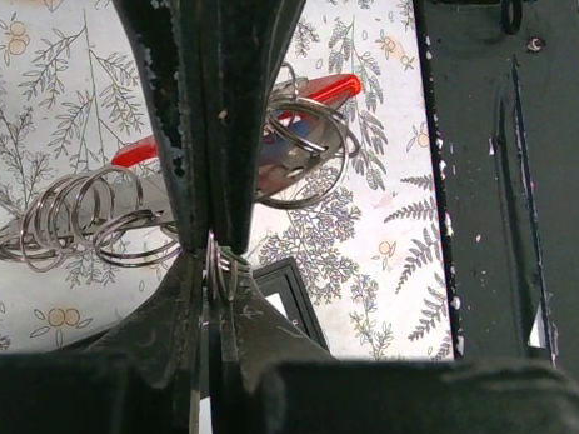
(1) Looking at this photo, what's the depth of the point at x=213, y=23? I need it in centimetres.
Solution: 6.8 centimetres
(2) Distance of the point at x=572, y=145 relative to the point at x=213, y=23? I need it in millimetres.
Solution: 368 millimetres
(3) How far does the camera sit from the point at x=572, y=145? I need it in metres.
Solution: 0.379 metres
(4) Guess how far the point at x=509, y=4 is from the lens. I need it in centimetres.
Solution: 35.5 centimetres
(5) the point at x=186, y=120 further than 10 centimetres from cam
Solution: no
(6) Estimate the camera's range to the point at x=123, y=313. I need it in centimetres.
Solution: 28.6 centimetres
